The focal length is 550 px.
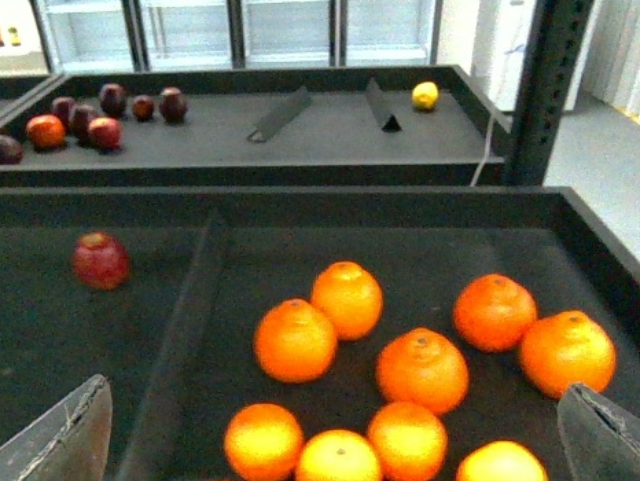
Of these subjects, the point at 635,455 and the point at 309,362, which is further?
the point at 309,362

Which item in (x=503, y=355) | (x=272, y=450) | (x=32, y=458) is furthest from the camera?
(x=503, y=355)

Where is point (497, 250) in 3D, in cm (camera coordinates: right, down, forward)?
(28.9, 1.8, 91.0)

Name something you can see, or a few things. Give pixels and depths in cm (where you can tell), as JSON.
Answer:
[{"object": "lemon", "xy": [426, 95]}, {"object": "red apple", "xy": [100, 261], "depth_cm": 78.2}]

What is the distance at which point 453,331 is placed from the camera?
72.5 cm

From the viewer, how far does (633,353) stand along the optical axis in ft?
2.25

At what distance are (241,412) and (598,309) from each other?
519mm

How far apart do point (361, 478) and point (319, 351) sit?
17.6cm

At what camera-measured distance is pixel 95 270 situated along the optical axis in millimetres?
780

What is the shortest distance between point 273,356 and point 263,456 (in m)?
0.14

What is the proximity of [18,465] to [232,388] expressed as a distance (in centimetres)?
59.0

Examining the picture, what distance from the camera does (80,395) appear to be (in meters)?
0.09

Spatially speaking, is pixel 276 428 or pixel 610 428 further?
pixel 276 428

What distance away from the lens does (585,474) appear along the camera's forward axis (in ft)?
0.30

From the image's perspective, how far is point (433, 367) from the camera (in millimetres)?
570

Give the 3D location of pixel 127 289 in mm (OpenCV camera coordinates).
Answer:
(-293, 74, 811)

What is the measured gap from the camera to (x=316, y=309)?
66.5 cm

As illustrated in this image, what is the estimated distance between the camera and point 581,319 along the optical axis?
0.62m
